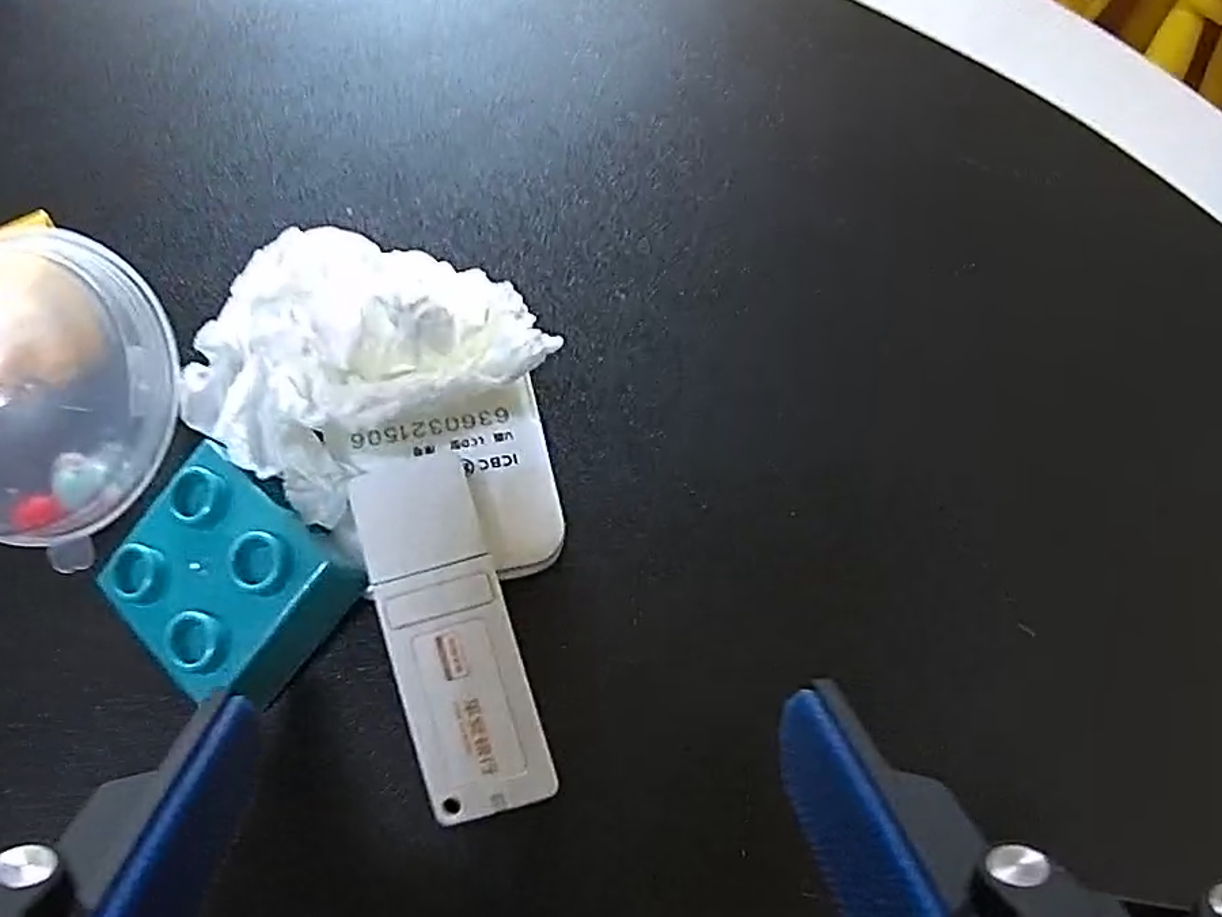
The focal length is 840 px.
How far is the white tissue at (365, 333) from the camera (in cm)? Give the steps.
Real span: about 4.6 cm
Edges: (223, 447), (450, 266)
Span in pixels = sqrt((450 - 223)^2 + (447 - 266)^2) = 290 px
Distance from the camera = focal length * real span / span in pixels = 840 * 4.6 / 290 = 13.3 cm
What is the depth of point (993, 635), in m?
0.14
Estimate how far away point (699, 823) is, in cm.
12.7
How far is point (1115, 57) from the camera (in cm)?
23.3
